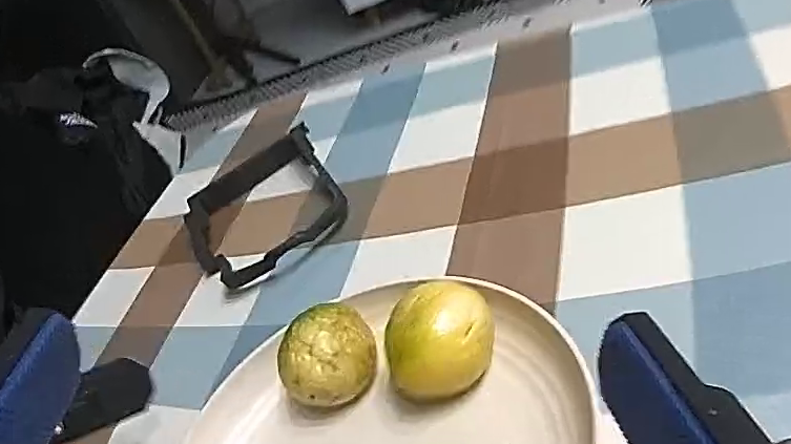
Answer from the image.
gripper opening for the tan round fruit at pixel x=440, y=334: 5 cm
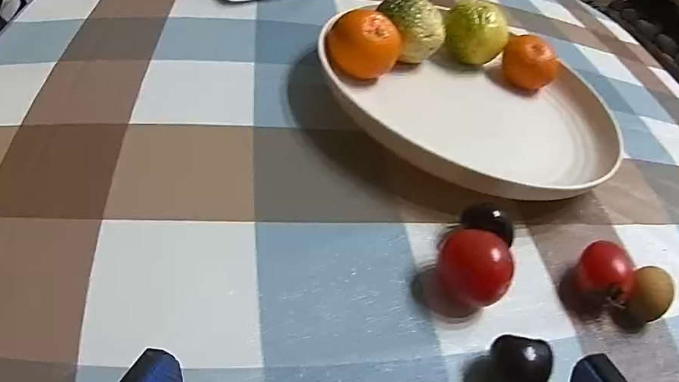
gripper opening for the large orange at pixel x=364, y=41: 4 cm
